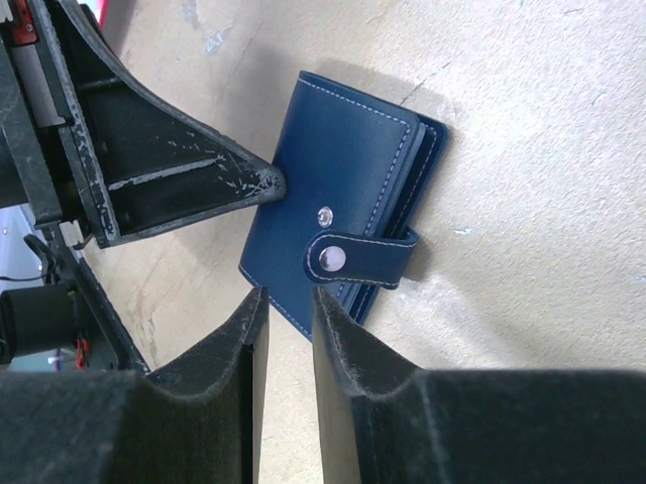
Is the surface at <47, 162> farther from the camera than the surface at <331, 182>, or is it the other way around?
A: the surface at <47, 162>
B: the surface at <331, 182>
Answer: B
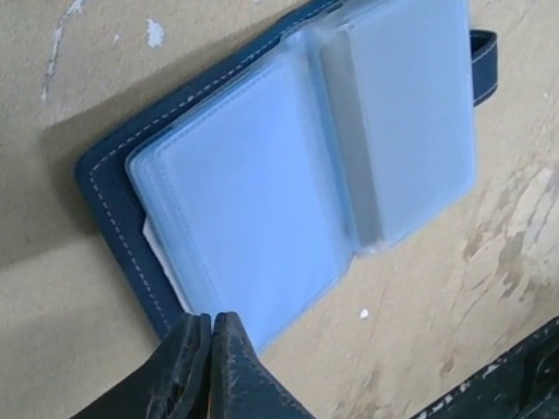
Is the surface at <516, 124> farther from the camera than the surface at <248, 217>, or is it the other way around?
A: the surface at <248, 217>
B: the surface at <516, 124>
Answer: B
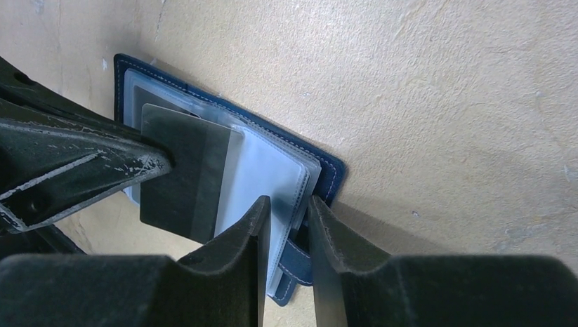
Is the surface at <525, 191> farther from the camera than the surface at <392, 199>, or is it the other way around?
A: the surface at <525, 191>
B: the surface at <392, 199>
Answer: B
